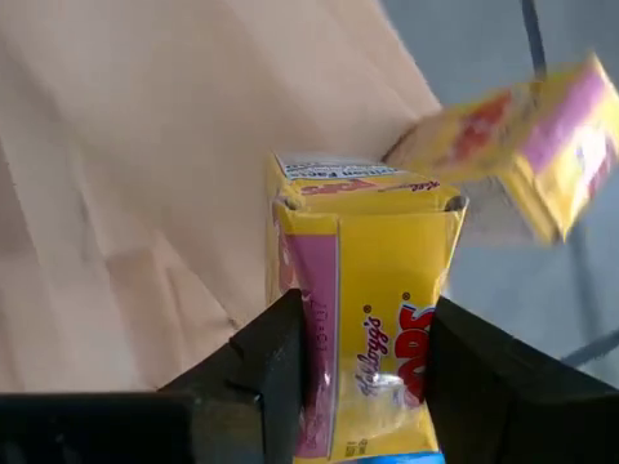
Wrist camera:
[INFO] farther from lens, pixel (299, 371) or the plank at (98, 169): the plank at (98, 169)
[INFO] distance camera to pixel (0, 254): 32.6 cm
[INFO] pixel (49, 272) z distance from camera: 33.7 cm
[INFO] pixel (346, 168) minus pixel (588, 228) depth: -164.2 cm
